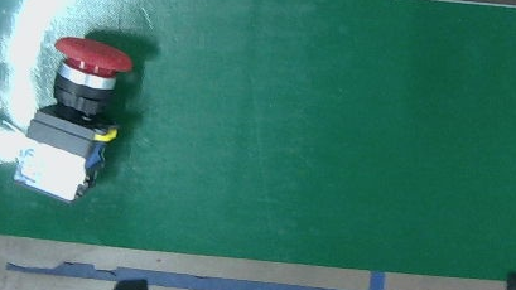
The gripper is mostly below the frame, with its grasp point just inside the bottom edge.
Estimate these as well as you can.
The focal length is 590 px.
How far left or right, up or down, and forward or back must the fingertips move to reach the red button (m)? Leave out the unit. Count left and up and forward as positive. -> 0.108, 0.052, 0.145
